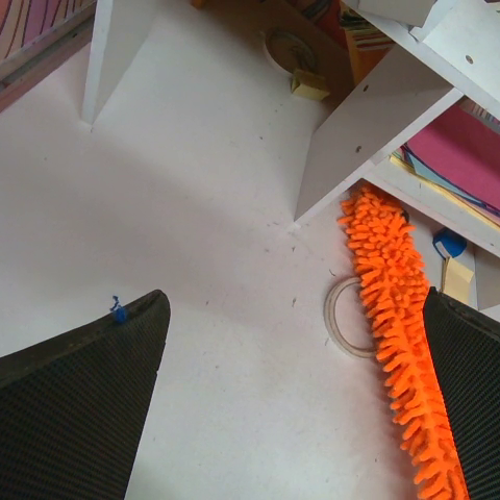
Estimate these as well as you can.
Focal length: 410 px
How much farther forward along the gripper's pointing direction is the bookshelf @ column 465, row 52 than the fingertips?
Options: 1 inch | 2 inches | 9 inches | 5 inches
9 inches
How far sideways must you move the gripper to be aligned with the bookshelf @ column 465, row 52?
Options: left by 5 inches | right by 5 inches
right by 5 inches
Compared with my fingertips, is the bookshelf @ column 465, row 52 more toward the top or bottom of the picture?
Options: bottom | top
top
